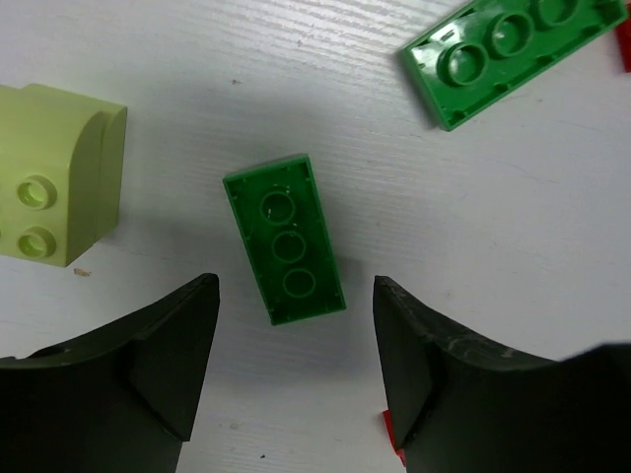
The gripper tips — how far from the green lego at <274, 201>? around 3.2 cm
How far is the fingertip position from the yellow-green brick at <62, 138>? around 8.9 cm
